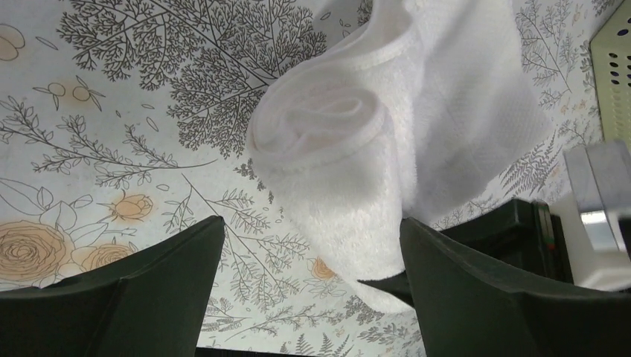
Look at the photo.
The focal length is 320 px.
| the green basket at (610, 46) left-right relation to gripper | Right. |
| forward distance from the fingertips along the tool axis to the green basket | 0.232 m. |
| distance from fingertips to the towel at (393, 123) | 0.067 m. |
